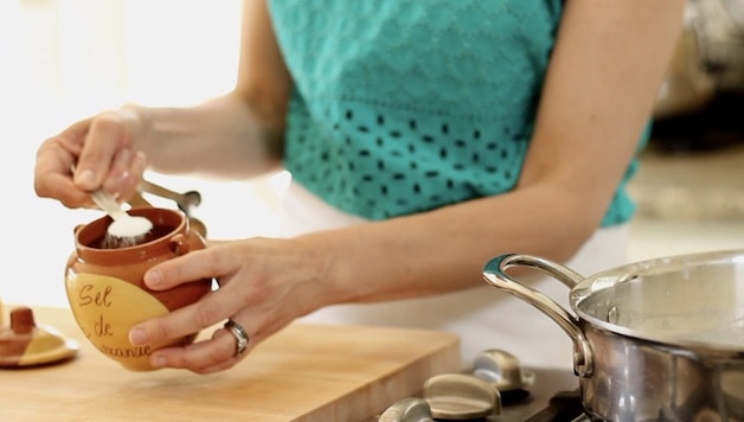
required jaw opening for the ceramic salt pot @ (123, 283) ... 0.11 meters
the metal spoon @ (121, 222) span across ... 0.03 meters
true distance the pot handle @ (544, 301) to the metal spoon @ (121, 222) ... 0.39 meters
the pot handle estimated length ... 0.10 meters
the metal spoon @ (121, 222) camera range ... 1.57 meters
